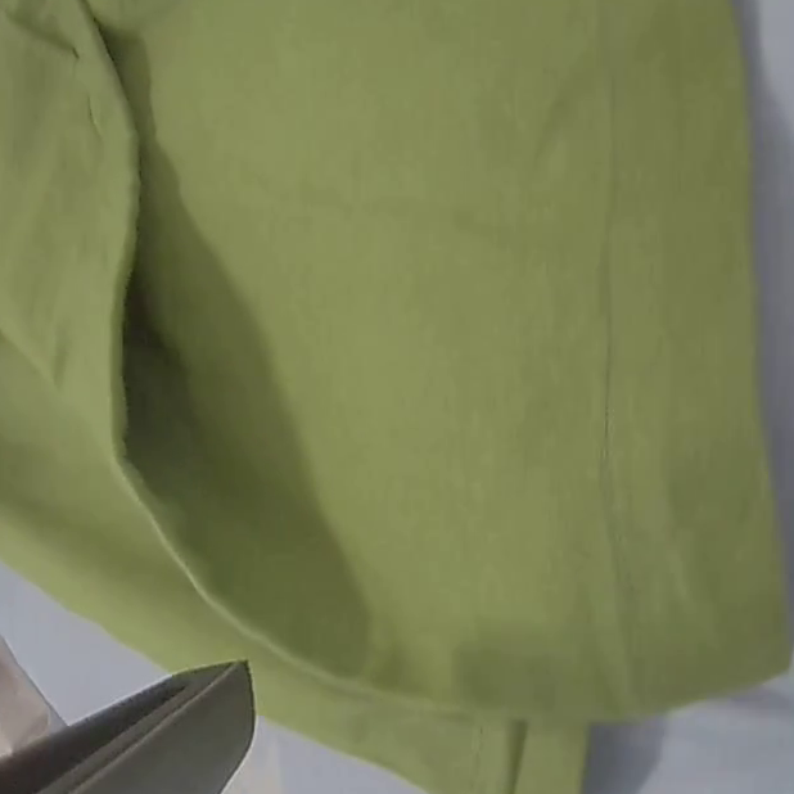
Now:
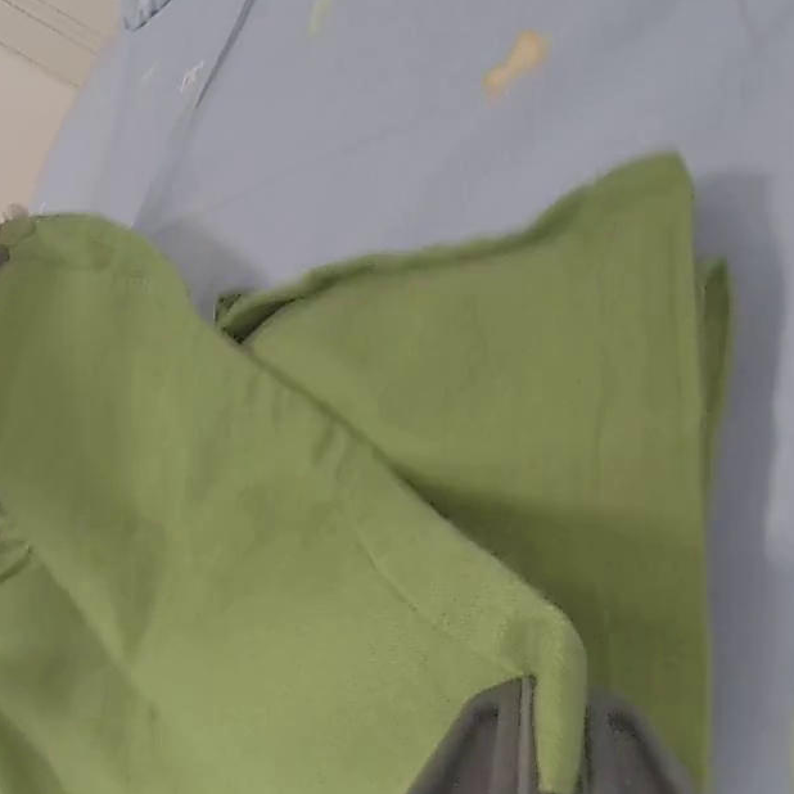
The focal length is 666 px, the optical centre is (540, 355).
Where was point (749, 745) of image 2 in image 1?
out of view
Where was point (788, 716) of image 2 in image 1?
out of view
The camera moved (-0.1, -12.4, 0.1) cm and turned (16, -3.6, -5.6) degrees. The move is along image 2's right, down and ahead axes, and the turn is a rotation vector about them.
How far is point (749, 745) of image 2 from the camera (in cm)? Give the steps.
Same point in image 1: out of view, so can't triangulate
Depth by eye ≈ 10.9 cm
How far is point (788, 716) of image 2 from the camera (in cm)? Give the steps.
Same point in image 1: out of view, so can't triangulate
Depth by eye ≈ 10.7 cm
